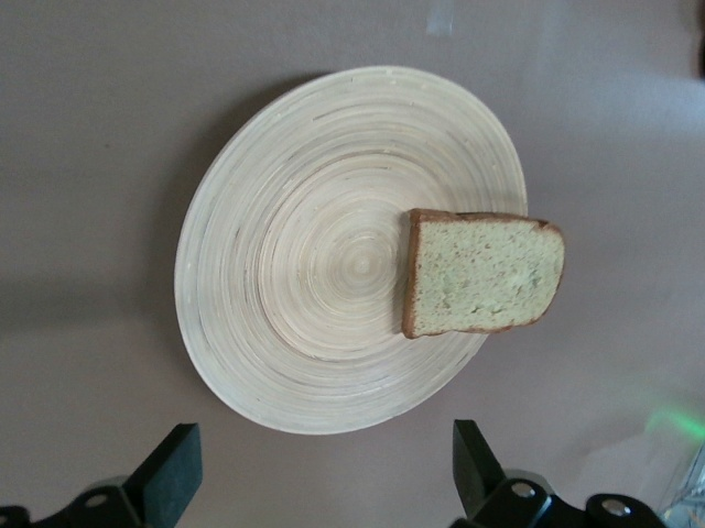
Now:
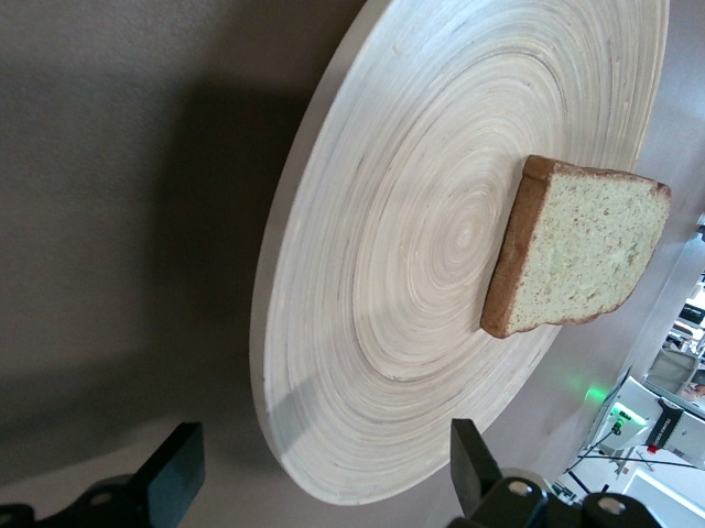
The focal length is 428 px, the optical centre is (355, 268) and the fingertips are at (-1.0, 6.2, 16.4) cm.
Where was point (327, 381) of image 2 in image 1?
[245, 347]
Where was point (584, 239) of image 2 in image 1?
[471, 266]
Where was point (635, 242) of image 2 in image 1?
[533, 269]
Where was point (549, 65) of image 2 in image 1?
[398, 154]
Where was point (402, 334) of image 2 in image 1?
[318, 329]
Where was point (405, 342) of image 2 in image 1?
[323, 334]
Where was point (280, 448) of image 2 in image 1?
[201, 373]
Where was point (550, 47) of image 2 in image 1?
[392, 146]
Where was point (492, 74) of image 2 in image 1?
[343, 169]
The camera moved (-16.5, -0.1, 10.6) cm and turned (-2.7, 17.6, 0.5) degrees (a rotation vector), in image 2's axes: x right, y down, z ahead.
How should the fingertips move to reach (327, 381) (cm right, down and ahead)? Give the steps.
In image 1: (245, 347)
Lens distortion: small
Without the rotation = (245, 347) rotated by (2.7, -17.6, -0.5) degrees = (90, 337)
Shift in x = 90 - 327 = -237 px
Pixels from centre = 90 - 355 = -265 px
Depth = (focal length × move right - pixels from centre × move ahead) / shift = (428 × (-16.5) - (-265) × 10.6) / (-237) = (-7062 - (-2809)) / (-237) = -4253 / (-237) = 17.9 cm
Right of the camera = (x - centre x) × depth / focal length = (327 - 355) × 17.9 / 428 = -1.2 cm
Down from the camera = (y - centre y) × depth / focal length = (381 - 268) × 17.9 / 428 = 4.7 cm
Offset = (right, down, depth) - fingertips = (-1.2, 4.7, 17.9) - (-1.0, 6.2, 16.4) = (-0.2, -1.5, 1.5) cm
Is that point where the fingertips would close? no
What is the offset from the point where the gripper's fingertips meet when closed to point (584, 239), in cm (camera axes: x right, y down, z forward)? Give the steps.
In image 1: (471, 266)
Lens distortion: small
Without the rotation = (471, 266) rotated by (2.7, -17.6, -0.5) degrees = (337, 246)
Shift in x = 337 - 584 = -247 px
Pixels from centre = 337 - 355 = -18 px
Depth = (focal length × move right - pixels from centre × move ahead) / shift = (428 × (-16.5) - (-18) × 10.6) / (-247) = (-7062 - (-190.8)) / (-247) = -6871.2 / (-247) = 27.8 cm
Right of the camera = (x - centre x) × depth / focal length = (584 - 355) × 27.8 / 428 = 14.9 cm
Down from the camera = (y - centre y) × depth / focal length = (239 - 268) × 27.8 / 428 = -1.9 cm
Offset = (right, down, depth) - fingertips = (14.9, -1.9, 27.8) - (-1.0, 6.2, 16.4) = (15.9, -8.1, 11.4) cm
Is that point where the fingertips would close? no
